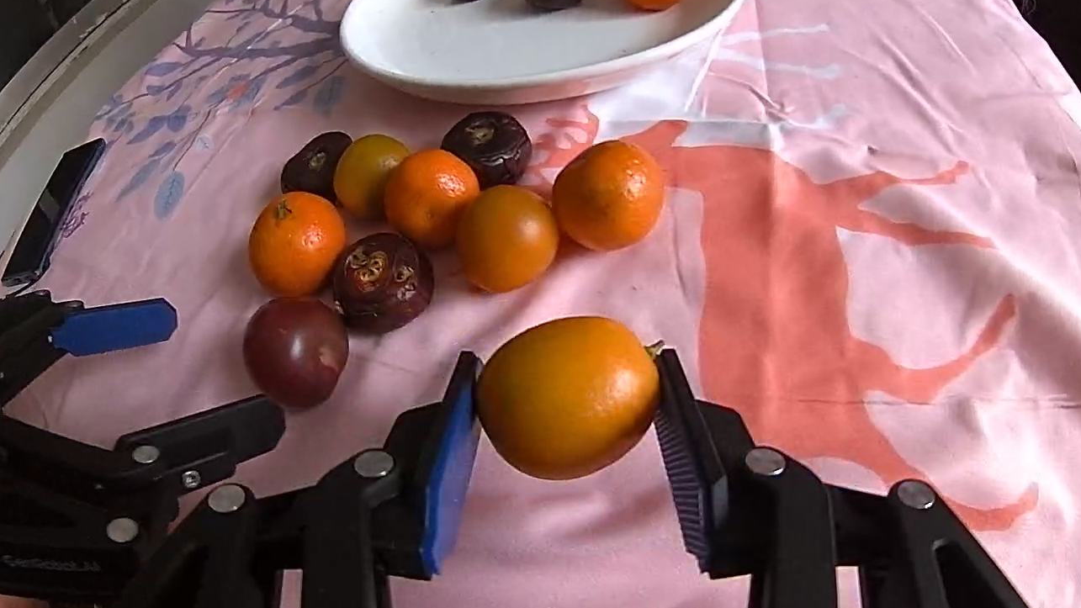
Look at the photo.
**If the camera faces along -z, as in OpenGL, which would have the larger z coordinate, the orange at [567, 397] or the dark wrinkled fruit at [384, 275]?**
the orange

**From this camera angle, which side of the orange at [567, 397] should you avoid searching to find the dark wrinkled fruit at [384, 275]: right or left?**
right

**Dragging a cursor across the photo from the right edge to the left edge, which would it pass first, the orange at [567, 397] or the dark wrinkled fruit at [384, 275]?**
the orange

